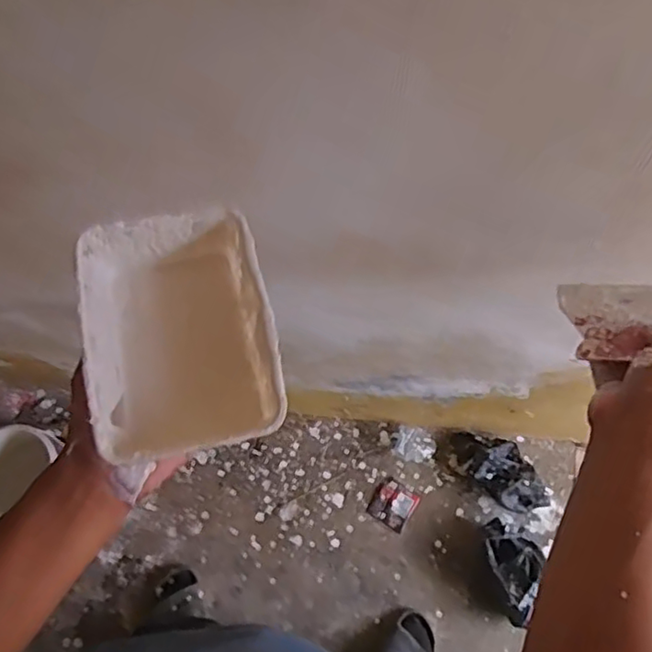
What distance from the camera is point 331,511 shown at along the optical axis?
4.415 feet

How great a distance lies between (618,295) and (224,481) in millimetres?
993

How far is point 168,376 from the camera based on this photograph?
481 mm

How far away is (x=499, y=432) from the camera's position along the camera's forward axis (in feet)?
4.578

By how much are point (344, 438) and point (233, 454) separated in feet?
0.833

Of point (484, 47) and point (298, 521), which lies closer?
point (484, 47)

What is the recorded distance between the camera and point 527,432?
137.6 centimetres

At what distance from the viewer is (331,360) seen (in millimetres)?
1018

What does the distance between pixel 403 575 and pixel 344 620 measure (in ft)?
0.500

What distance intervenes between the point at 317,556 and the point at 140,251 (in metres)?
1.018

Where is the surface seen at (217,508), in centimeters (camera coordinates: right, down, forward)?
(-23.8, 39.8, 134.0)

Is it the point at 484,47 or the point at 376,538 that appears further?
the point at 376,538

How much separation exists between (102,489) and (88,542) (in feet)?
0.113

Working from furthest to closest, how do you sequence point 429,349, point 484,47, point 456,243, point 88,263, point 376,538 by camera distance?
point 376,538
point 429,349
point 456,243
point 88,263
point 484,47

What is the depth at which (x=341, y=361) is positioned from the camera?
3.368ft

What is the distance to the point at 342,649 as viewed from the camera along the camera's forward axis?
4.048 ft

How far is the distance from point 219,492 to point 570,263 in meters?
0.961

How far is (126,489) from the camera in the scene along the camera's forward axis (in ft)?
1.382

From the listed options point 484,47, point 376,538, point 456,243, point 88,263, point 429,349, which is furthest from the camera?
point 376,538

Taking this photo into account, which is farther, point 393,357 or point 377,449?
point 377,449

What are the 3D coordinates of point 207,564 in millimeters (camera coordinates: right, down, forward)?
(-250, 504, 1298)

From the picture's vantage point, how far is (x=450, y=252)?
2.029 ft

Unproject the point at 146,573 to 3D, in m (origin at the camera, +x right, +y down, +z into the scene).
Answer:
(-0.375, 0.517, 1.280)
